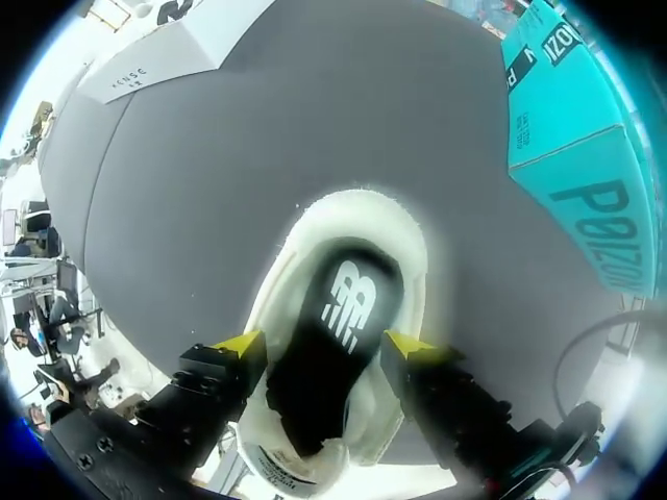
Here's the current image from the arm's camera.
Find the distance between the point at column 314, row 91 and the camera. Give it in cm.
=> About 16.9 cm from the camera.
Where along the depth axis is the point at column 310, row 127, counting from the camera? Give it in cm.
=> It's roughly 17.2 cm from the lens.
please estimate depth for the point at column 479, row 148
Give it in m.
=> The depth is 0.159 m.
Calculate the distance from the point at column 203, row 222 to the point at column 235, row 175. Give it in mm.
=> Close to 54 mm.
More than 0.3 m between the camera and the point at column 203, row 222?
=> No.
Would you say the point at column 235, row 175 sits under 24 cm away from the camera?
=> Yes.
